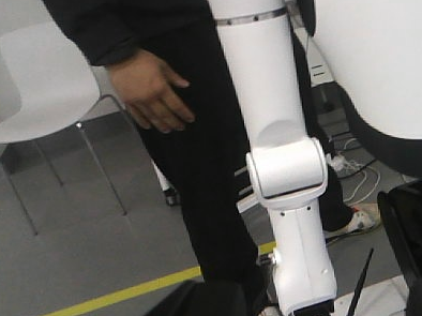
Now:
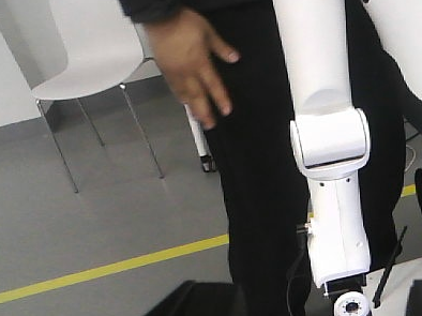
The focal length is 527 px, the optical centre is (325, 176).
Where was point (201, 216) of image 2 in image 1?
[168, 252]
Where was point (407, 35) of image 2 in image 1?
[355, 66]
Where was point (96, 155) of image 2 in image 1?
[56, 196]
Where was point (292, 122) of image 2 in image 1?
[249, 155]
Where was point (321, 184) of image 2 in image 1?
[282, 214]
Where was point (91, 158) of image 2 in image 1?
[50, 198]
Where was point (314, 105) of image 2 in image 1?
[269, 137]
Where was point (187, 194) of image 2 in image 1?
[152, 229]
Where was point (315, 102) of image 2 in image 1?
[270, 134]
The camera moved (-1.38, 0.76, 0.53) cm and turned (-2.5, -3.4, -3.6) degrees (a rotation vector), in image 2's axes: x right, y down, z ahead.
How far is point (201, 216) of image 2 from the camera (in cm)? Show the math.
Same point in image 1: (168, 252)
Lens distortion: small
Without the rotation = (168, 252) rotated by (2.5, 3.4, 3.6) degrees = (199, 219)
Shift in y = 219 − 216 = 3 px, too small to triangulate
Estimated depth ≈ 213.7 cm
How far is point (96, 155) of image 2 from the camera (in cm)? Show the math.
Same point in image 1: (56, 196)
Lens distortion: small
Without the rotation = (56, 196) rotated by (2.5, 3.4, 3.6) degrees = (94, 157)
Shift in x = 94 − 96 = -2 px, too small to triangulate
Estimated depth ≈ 280.7 cm
